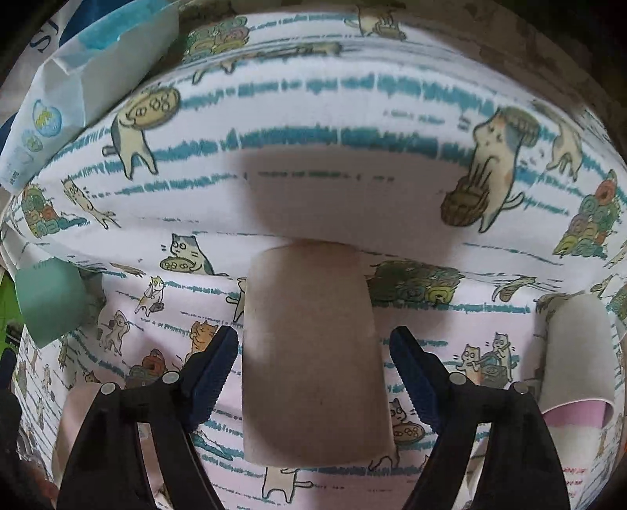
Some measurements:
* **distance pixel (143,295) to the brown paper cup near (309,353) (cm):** 18.2
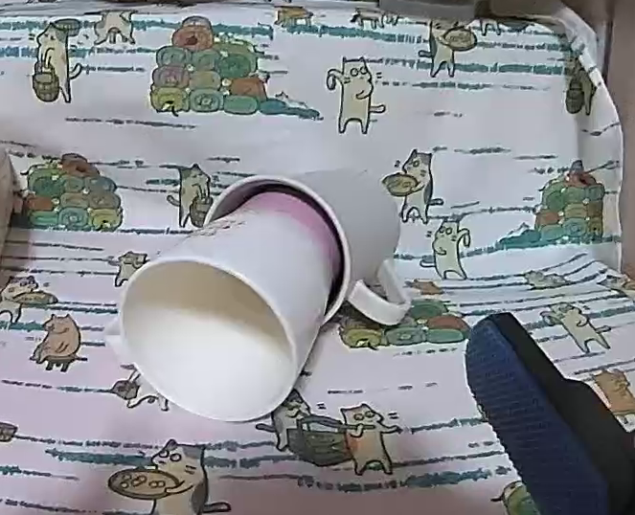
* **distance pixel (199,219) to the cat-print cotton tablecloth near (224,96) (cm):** 9.5
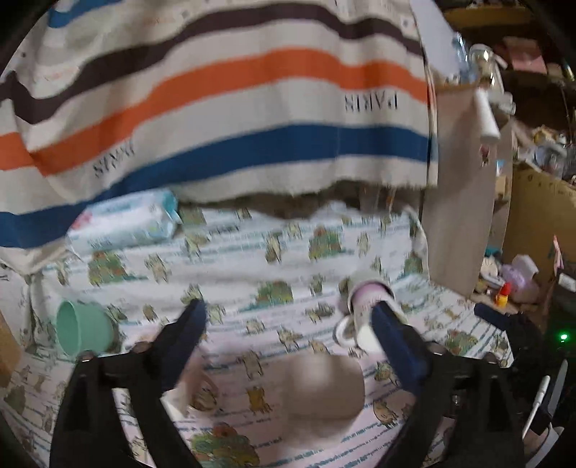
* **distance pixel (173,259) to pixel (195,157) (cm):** 17.3
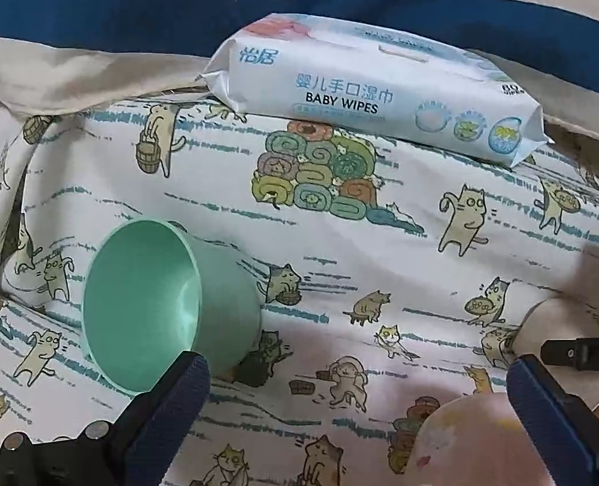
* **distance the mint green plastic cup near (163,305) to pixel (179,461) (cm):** 9.8
